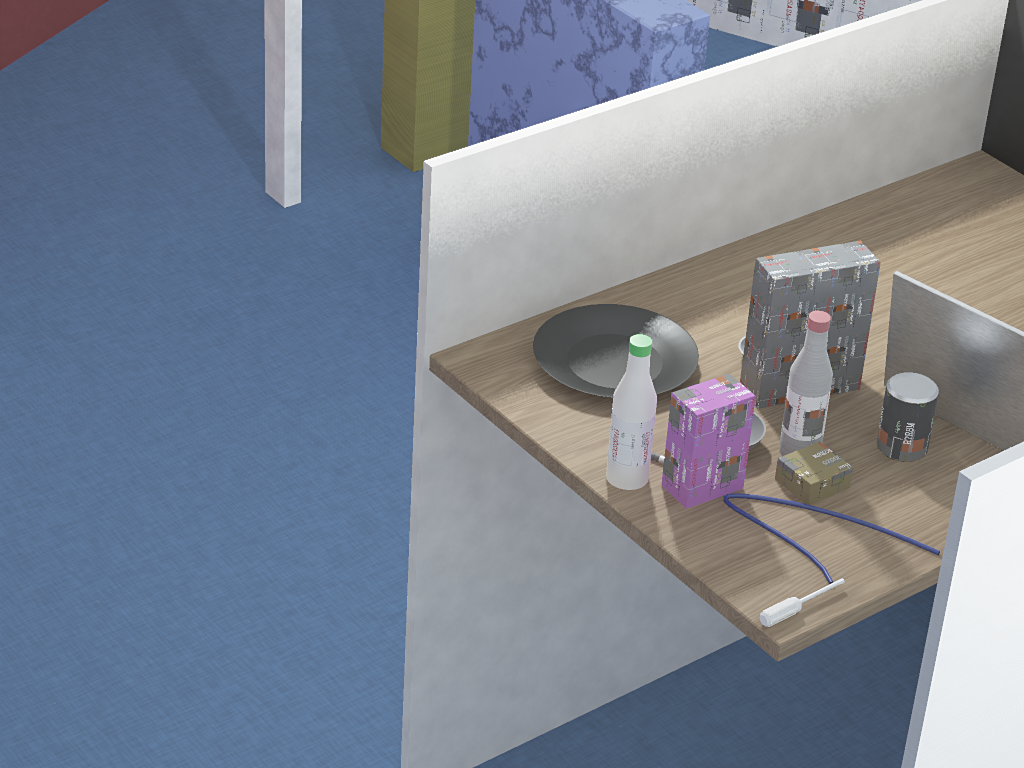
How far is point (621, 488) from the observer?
3478 millimetres

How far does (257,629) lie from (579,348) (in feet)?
3.692

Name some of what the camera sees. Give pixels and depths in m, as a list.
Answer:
- plate [602, 347]: 3.756 m

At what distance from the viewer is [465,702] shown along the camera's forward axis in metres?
4.208

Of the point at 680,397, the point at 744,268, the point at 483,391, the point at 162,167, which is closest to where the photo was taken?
the point at 680,397

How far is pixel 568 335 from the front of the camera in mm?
3768

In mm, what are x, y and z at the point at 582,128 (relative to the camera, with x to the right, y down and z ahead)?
(104, -377, 3681)

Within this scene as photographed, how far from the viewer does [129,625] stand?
14.995 feet

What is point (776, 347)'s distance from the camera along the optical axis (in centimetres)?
359.8

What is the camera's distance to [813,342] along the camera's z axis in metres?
3.449

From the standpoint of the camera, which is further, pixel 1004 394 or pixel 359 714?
pixel 359 714

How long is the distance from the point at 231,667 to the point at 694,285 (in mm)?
1182

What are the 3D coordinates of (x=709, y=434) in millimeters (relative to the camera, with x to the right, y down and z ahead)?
(268, 69, 3391)

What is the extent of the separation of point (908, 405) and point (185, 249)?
2.508 m

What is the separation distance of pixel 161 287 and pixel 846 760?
196.4 cm

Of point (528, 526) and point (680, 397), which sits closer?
point (680, 397)

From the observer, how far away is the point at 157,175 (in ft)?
19.315

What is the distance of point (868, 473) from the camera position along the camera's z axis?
3538mm
